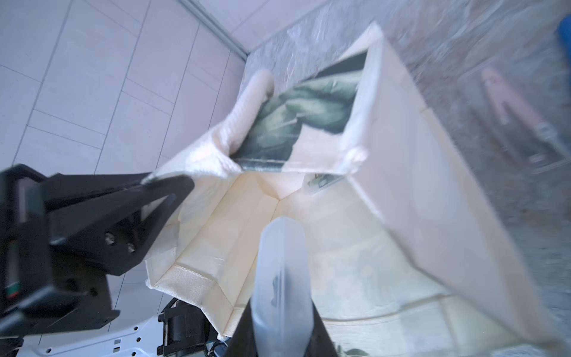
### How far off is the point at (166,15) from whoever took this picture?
0.633 m

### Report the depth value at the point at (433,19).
0.316 m

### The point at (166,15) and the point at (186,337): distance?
0.833 m

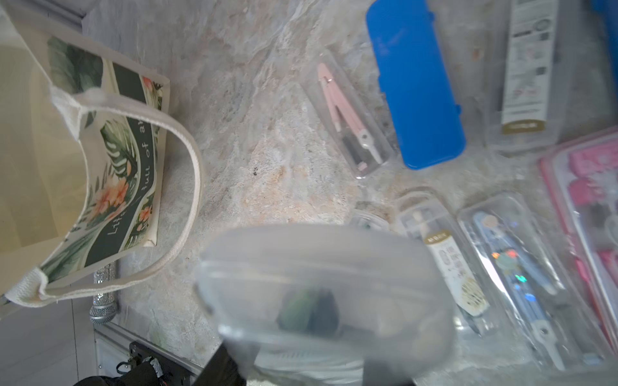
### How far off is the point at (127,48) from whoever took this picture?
0.468 m

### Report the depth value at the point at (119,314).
0.553 m

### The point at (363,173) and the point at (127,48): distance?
0.573 m

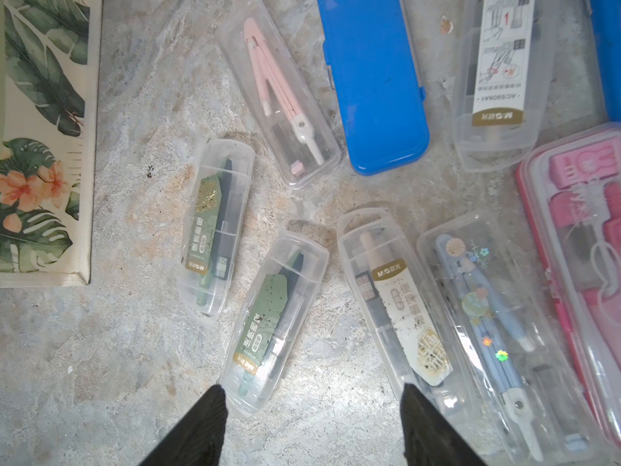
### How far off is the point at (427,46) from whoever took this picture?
0.183 m

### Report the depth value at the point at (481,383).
0.159 m

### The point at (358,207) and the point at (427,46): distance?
0.111 m

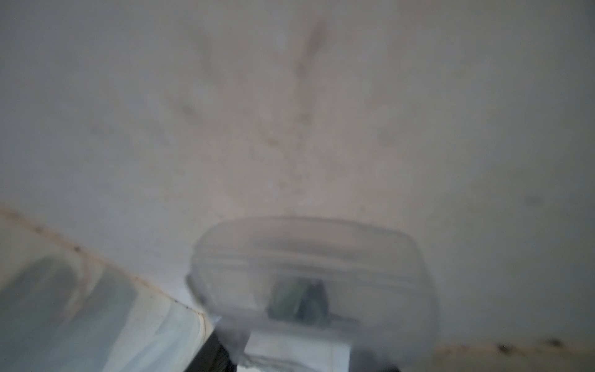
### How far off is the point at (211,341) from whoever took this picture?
0.072 m

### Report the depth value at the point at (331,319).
0.105 m

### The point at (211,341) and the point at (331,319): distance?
0.060 m

